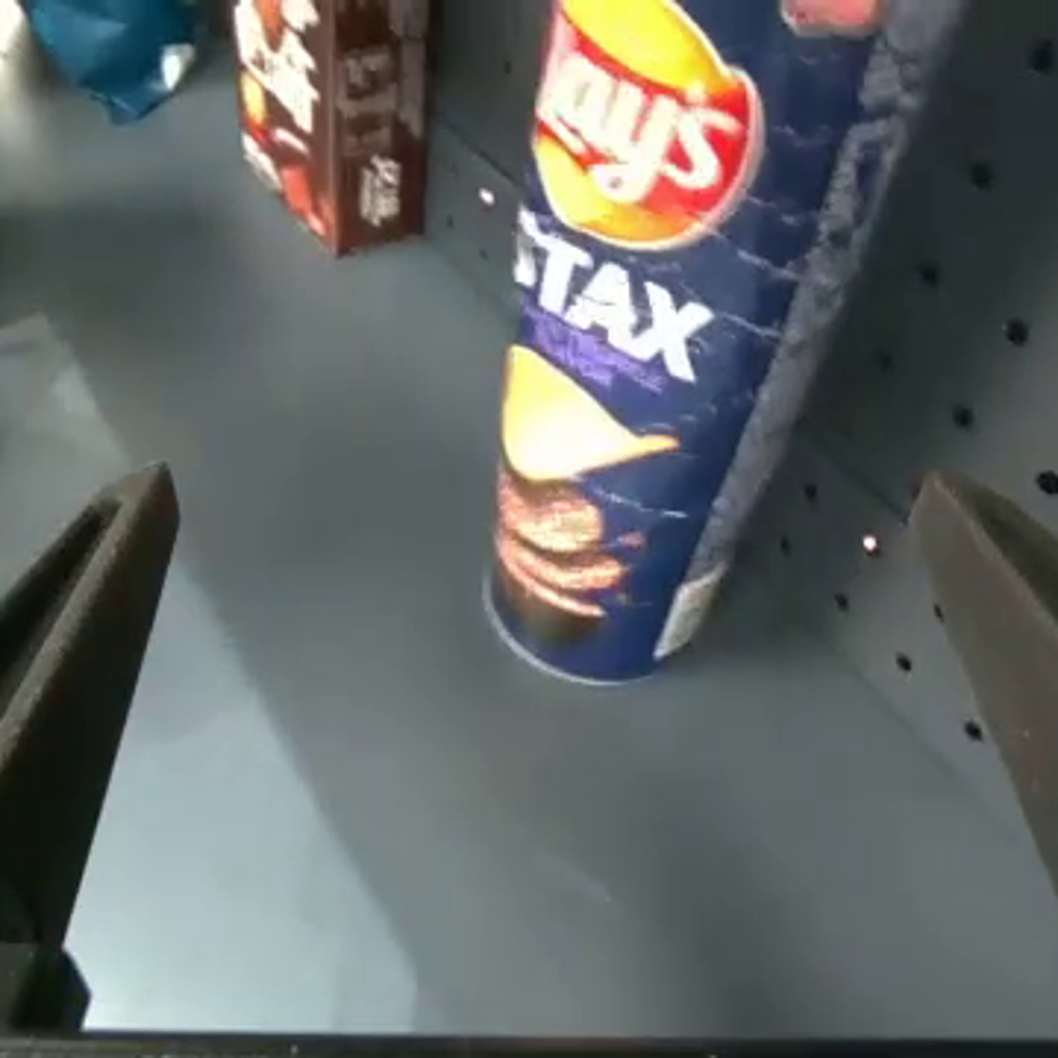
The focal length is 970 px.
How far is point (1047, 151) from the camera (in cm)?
19.8
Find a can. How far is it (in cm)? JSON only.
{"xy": [727, 107], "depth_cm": 15.3}
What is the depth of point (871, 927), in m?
0.26
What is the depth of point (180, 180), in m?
0.45
